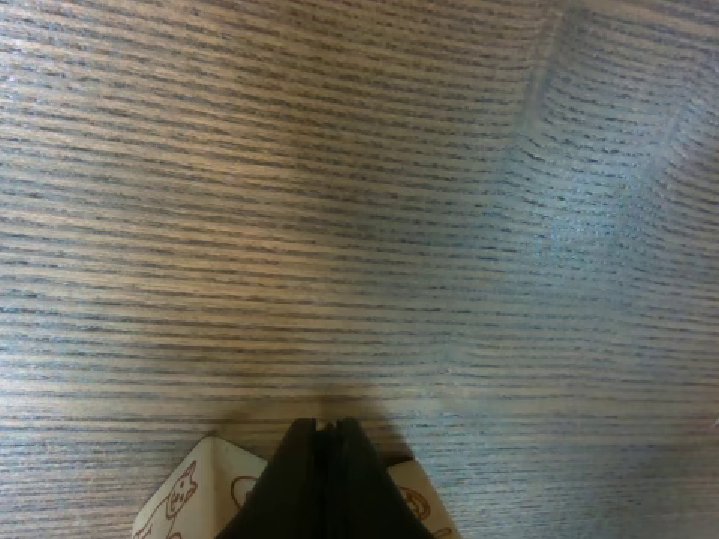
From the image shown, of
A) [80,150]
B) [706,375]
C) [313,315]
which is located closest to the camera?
[80,150]

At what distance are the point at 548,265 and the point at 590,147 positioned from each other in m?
0.03

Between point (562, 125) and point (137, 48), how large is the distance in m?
0.08

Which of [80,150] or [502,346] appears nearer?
[80,150]

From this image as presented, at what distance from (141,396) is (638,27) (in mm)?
125

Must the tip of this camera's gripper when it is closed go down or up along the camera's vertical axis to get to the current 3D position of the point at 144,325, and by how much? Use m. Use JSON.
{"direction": "up", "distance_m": 0.023}

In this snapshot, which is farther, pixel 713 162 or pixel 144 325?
pixel 713 162

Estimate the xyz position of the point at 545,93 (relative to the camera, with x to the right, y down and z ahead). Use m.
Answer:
(0.037, -0.035, 0.099)

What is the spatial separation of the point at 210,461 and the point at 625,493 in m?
0.13

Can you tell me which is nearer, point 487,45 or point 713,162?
point 487,45

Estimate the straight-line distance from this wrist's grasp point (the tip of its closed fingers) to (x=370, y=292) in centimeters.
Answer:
3.2

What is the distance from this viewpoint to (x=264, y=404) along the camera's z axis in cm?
10.7

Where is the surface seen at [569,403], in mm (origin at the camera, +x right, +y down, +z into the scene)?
(57, 36, 134)

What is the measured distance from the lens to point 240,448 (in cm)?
10.9

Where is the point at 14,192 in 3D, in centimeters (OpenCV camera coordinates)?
(-5.8, -1.3, 7.7)

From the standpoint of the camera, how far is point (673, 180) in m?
0.12

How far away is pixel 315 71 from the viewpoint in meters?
0.08

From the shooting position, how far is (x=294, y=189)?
91 millimetres

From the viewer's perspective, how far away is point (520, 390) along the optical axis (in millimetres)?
127

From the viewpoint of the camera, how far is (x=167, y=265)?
89 mm

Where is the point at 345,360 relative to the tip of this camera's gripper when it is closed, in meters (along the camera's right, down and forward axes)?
(0.003, -0.014, 0.014)

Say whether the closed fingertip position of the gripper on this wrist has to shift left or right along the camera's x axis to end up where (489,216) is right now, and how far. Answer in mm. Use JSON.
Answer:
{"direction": "right", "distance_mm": 34}

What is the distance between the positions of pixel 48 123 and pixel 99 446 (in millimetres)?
66

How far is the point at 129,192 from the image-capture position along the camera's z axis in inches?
3.26

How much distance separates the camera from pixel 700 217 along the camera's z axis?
123 mm

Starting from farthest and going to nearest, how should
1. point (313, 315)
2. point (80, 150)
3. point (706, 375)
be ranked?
point (706, 375) → point (313, 315) → point (80, 150)

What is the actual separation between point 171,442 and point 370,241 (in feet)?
0.20
